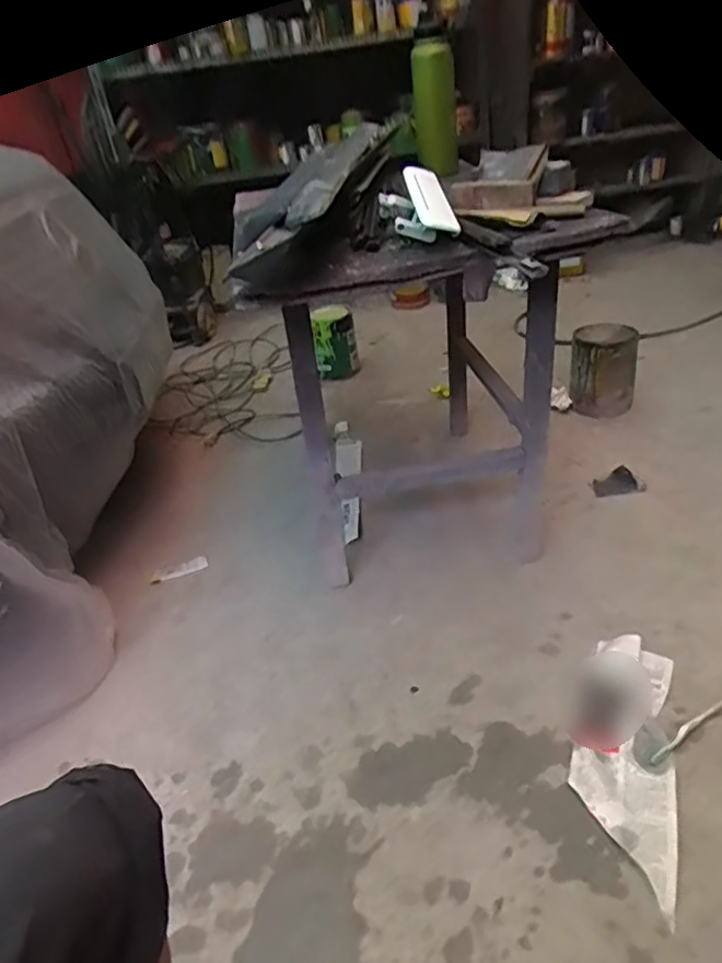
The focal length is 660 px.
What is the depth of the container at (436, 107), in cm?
138.0
